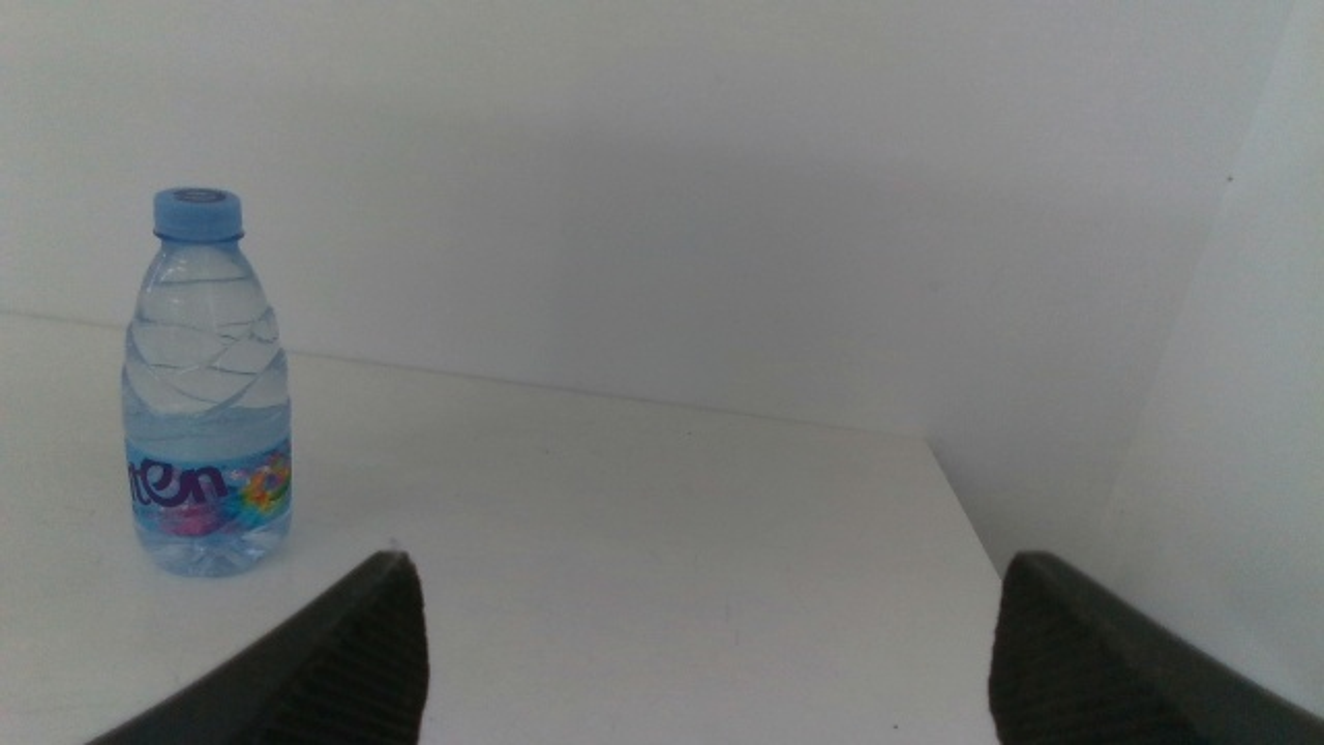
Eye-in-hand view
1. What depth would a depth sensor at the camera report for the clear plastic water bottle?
Around 15.1in
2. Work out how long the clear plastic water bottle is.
Around 6.5in
